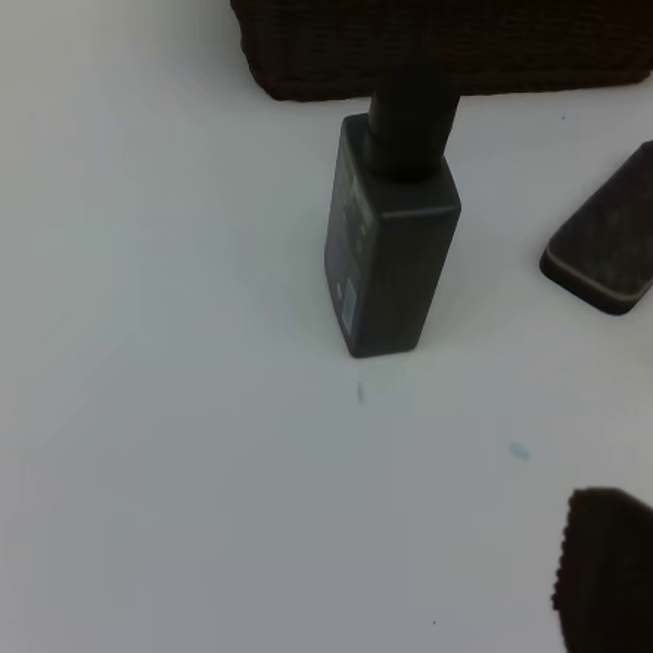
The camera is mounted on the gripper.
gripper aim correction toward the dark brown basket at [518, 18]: 0.145 m right and 0.030 m up
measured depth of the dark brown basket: 0.466 m
